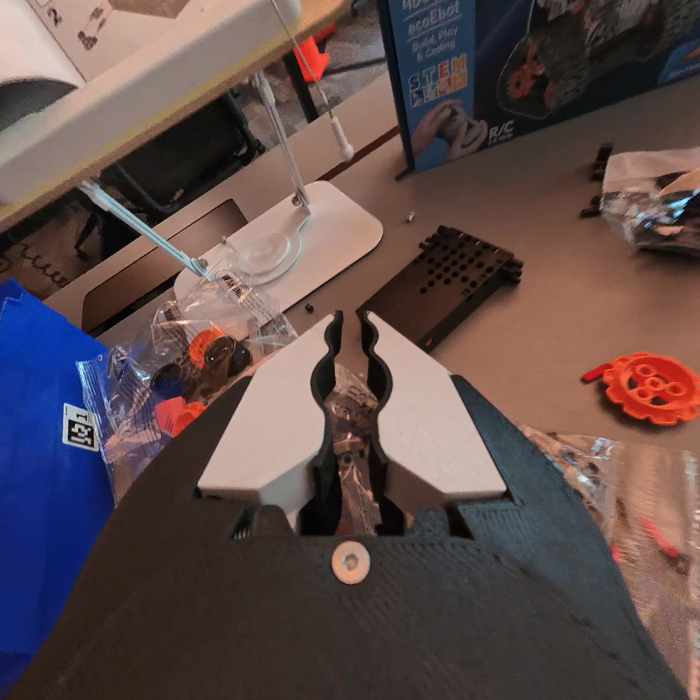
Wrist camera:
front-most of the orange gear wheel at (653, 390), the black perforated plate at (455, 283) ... The orange gear wheel
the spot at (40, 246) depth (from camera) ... 2.813 m
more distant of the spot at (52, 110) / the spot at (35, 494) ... The spot at (35, 494)
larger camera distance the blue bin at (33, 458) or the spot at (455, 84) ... The spot at (455, 84)
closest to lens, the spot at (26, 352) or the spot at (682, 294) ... The spot at (682, 294)
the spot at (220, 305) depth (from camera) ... 0.286 m
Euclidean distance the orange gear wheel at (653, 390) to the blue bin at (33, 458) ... 0.374 m
